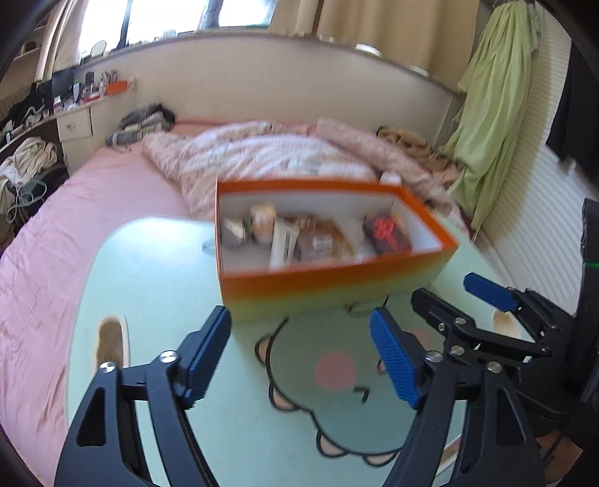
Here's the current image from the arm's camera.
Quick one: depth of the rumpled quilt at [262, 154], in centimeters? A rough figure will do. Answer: 44
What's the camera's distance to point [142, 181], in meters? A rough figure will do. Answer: 0.68
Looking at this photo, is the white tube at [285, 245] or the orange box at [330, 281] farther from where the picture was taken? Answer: white tube
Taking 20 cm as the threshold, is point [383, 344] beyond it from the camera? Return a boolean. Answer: False
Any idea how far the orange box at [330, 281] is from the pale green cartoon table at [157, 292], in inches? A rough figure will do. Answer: 6
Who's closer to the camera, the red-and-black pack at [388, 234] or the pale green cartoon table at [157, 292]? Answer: pale green cartoon table
